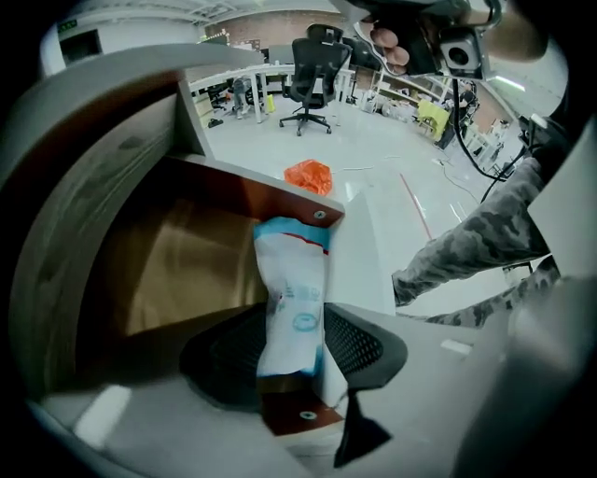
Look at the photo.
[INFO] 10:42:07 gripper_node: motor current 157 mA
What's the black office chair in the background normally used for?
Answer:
Sitting at a desk
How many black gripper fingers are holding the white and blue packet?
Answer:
Two fingers
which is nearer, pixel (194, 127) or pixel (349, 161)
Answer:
pixel (194, 127)
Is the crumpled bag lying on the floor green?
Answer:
No, the crumpled bag on the floor is orange-red.
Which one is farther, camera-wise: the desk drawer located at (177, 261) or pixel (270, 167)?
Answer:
pixel (270, 167)
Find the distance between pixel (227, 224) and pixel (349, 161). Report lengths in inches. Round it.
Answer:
54 inches
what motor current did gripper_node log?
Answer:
The gripper_node logged a motor current of 157 mA.
